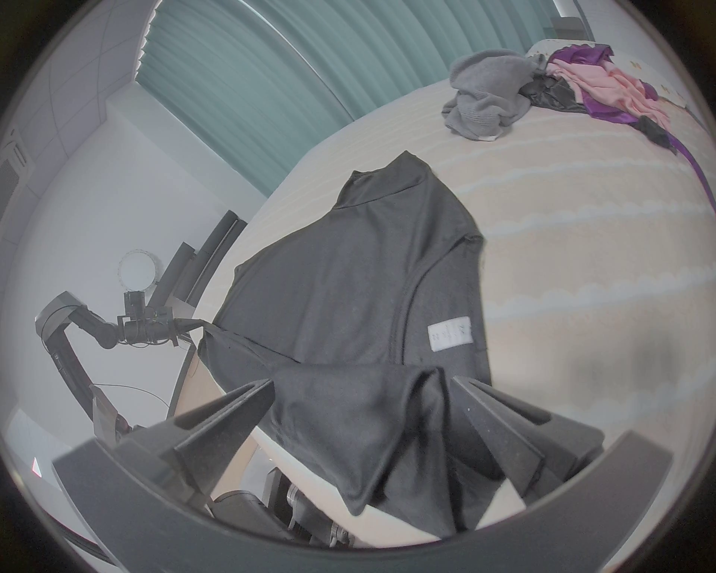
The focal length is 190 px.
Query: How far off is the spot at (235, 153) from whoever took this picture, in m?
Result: 1.809 meters from the camera.
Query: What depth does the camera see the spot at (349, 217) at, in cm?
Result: 29.8 centimeters, roughly.
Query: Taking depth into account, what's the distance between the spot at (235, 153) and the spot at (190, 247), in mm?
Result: Roughly 1239 millimeters in a straight line.
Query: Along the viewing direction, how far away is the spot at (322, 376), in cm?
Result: 16.1 centimeters or so.
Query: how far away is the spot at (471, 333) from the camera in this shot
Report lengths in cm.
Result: I'd say 12.3 centimeters.
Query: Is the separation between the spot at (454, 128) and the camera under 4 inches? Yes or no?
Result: No
